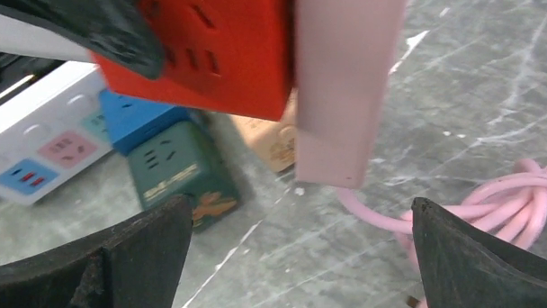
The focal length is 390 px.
Judged from the camera's view, is the sentence 'the pink socket block at pixel 68,149 is not on the gripper's left' true or false?
False.
Would a person facing the camera need to reach to their left to get the white power strip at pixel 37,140?
No.
Suppose a hand presses on the camera-view right side of the pink socket block at pixel 68,149 and shoves it sideways; will the pink socket block at pixel 68,149 go toward the gripper or away from the gripper?
Away from the gripper.
To slide the white power strip away from the centre of the photo, which side of it should you push on, right or left?
Right.
